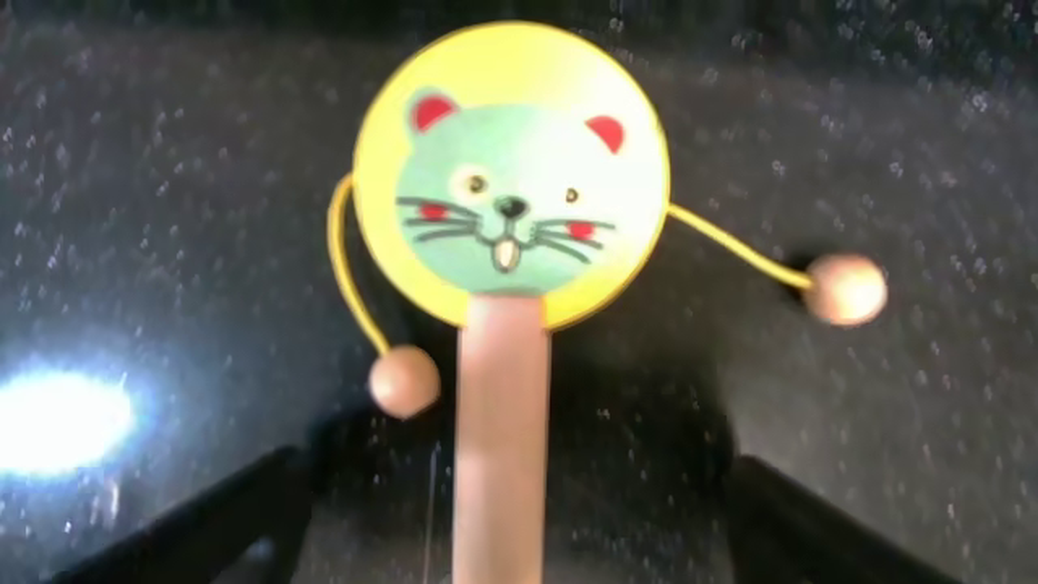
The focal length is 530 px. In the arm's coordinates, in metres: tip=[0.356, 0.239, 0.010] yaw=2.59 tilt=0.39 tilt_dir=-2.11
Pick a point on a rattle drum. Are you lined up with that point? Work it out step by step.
Rattle drum: pixel (511, 195)
Going straight down, the gripper lands at: (517, 460)
Offset right in the picture ~ -0.002 m
Offset up in the picture ~ 0.047 m
Picture right, in the arm's axes = (cos(yaw), sin(yaw)) = (cos(2.59), sin(2.59)) = (-0.852, 0.524)
Picture up, in the arm's axes = (-sin(yaw), cos(yaw)) = (-0.524, -0.852)
Move = offset right * picture right + offset up * picture up = -0.002 * (-0.852, 0.524) + 0.047 * (-0.524, -0.852) = (-0.023, -0.041) m
Target = tip + move = (0.356, 0.239) + (-0.023, -0.041) = (0.333, 0.198) m
Distance to move = sqrt((-0.023)**2 + (-0.041)**2) = 0.047 m
Lined up (within 0.02 m)? 0.047 >= 0.02, so no
